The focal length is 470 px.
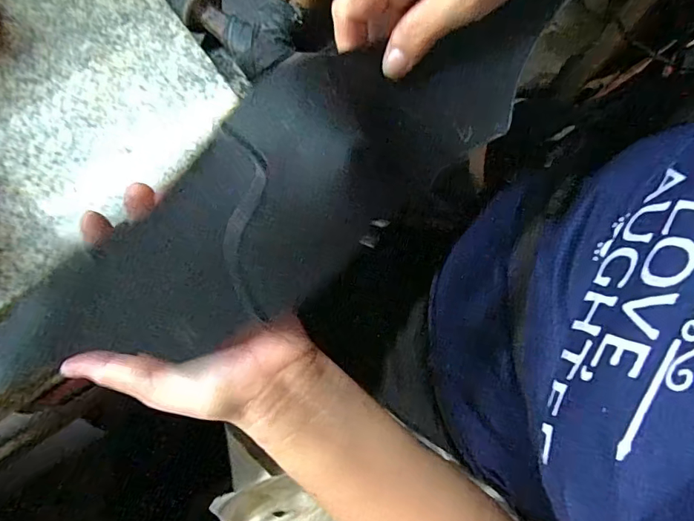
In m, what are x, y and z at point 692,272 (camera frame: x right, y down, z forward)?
(0.152, 0.005, 0.203)

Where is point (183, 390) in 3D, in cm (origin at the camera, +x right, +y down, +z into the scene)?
(-8.0, 6.4, 23.4)

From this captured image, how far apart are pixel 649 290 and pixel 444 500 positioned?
0.15 meters

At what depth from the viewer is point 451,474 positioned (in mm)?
278

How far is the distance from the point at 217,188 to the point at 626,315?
200 mm

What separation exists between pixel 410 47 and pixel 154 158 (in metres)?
0.16

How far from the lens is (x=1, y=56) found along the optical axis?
0.996 ft

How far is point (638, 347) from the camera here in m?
0.21

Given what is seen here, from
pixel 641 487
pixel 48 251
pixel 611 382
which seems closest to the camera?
pixel 641 487

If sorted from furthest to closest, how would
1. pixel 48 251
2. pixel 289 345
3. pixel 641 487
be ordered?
pixel 48 251
pixel 289 345
pixel 641 487

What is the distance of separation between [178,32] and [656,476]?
0.34 m

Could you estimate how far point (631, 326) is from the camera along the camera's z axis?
213mm

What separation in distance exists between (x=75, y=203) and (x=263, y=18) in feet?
0.52

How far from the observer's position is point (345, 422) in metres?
0.25

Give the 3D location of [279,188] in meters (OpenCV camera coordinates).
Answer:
(-0.031, -0.034, 0.220)

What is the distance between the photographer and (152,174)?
0.28 m

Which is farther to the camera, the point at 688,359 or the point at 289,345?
the point at 289,345

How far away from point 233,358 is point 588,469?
173 millimetres

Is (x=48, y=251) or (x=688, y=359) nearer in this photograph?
(x=688, y=359)

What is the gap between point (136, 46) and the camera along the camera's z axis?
0.30 m

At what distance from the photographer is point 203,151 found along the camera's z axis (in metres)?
0.21

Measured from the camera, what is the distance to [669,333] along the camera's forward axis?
0.20 m

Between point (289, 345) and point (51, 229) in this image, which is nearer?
point (289, 345)
